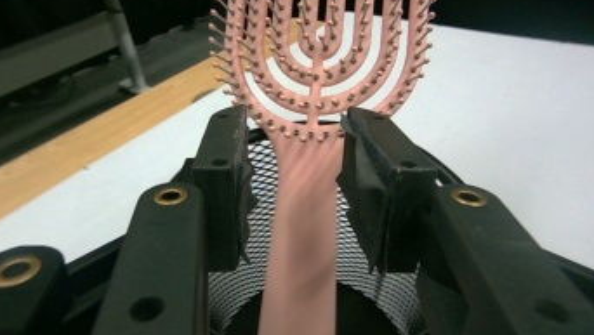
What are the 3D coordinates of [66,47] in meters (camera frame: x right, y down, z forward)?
(-0.954, -0.497, 1.476)

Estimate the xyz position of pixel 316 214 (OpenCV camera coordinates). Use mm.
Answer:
(5, 13, 108)

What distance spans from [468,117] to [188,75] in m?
0.310

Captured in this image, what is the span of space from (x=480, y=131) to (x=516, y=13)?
0.767 feet

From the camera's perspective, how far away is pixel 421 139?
0.963 ft

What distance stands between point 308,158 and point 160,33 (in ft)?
7.795

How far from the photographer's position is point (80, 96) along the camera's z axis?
1775 mm

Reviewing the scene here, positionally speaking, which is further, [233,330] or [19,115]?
[19,115]

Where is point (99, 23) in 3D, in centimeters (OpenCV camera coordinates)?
(-84.9, -62.1, 154.1)

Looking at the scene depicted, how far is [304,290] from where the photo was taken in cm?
10.8

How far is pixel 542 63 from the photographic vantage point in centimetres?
37.9

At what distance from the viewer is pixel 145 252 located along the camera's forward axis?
0.060 m

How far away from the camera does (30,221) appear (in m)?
0.241

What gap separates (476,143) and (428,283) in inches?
9.36

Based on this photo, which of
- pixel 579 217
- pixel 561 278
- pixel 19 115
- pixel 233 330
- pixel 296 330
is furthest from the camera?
pixel 19 115

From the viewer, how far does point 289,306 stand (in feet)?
0.355

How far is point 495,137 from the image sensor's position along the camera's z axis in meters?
0.291

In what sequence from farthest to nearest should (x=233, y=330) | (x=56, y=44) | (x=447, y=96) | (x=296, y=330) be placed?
(x=56, y=44) > (x=447, y=96) > (x=233, y=330) > (x=296, y=330)

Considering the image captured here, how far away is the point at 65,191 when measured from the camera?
10.31 inches

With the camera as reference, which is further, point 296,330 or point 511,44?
point 511,44

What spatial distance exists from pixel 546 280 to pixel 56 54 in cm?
179.3

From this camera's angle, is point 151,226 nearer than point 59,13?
Yes
